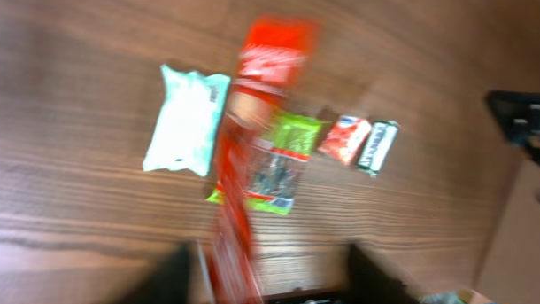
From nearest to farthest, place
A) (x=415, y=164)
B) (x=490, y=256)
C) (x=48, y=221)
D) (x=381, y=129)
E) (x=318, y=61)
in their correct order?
(x=48, y=221), (x=318, y=61), (x=381, y=129), (x=415, y=164), (x=490, y=256)

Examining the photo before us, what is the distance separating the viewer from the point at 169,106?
0.33 metres

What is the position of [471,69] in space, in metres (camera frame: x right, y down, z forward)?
(0.438, -0.179, 0.618)

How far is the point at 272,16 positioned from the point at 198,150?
206mm

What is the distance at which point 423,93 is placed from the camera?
56.6 cm

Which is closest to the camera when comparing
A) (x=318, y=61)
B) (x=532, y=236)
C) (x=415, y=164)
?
(x=318, y=61)

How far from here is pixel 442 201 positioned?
2.258 feet

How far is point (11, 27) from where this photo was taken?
0.905 feet

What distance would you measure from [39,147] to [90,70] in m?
0.10

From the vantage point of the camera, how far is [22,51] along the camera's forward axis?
28.3 centimetres

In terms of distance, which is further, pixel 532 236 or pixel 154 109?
pixel 532 236

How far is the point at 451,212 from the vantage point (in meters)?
0.72

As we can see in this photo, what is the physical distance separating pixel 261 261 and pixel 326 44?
0.36 metres

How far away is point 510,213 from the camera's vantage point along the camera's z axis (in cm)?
83.9

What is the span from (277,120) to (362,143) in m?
0.20

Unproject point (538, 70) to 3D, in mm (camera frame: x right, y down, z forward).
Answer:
(707, -214, 747)

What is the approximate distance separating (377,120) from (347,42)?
6.04 inches

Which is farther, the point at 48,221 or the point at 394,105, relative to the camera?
the point at 394,105

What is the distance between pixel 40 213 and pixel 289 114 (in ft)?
1.06

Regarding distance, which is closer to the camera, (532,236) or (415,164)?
(415,164)

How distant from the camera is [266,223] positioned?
18.43 inches

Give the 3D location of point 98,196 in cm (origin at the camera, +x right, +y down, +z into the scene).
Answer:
(-20.8, 5.4, 34.6)

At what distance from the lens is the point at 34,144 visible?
30.5cm
